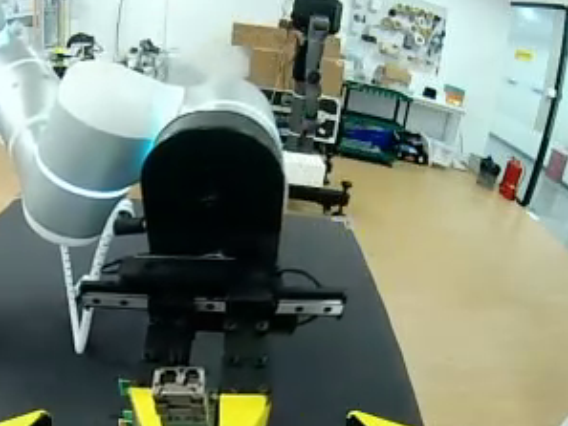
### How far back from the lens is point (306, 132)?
Close to 2.35 m.

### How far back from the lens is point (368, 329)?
Close to 0.52 m.

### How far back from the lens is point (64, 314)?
Close to 0.44 m.

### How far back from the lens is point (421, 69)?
Close to 3.81 m.

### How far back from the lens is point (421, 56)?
Close to 3.75 m.

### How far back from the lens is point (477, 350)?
Close to 1.63 m.

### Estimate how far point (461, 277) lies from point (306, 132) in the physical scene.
Around 1.23 m.

